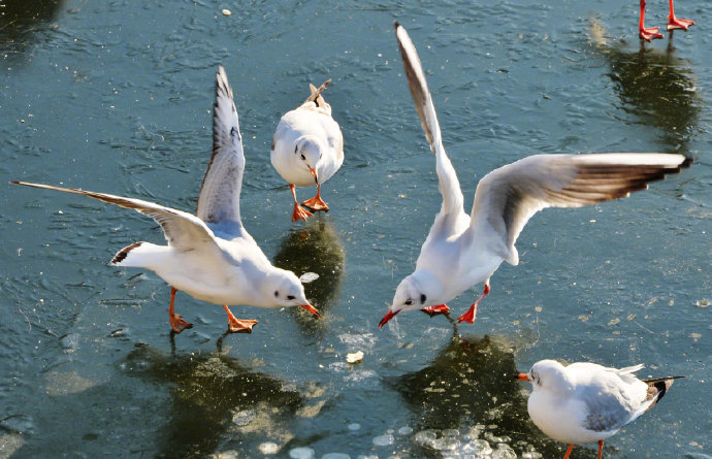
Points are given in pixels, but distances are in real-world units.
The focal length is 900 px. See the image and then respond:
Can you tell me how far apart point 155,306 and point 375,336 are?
5.02 ft

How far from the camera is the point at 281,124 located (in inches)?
296

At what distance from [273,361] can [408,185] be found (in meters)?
2.38

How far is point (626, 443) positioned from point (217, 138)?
11.4ft

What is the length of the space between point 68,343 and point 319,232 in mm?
2133

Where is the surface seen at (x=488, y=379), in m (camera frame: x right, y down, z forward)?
(0.80, 0.90, 5.40)

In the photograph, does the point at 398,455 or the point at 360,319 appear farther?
the point at 360,319

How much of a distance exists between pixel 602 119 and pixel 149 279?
14.5 ft

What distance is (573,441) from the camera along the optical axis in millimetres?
4719

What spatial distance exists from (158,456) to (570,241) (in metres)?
3.41

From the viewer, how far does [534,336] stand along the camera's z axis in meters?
5.72

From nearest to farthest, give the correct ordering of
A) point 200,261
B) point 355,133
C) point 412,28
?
point 200,261 → point 355,133 → point 412,28

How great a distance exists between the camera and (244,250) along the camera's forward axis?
5812 millimetres

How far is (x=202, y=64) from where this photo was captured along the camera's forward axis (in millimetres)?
9312

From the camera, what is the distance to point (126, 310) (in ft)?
19.7

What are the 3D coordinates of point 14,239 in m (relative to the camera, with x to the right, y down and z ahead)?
(-2.57, 0.08, 6.75)

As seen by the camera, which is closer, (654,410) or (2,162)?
(654,410)

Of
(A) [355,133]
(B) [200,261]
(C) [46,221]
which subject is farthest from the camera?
(A) [355,133]

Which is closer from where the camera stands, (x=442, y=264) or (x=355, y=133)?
(x=442, y=264)

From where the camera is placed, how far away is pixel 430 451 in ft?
15.9

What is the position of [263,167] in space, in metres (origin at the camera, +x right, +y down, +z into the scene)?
(-0.81, -0.54, 7.85)

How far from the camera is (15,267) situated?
643 cm

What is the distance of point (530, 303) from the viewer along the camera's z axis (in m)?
6.01
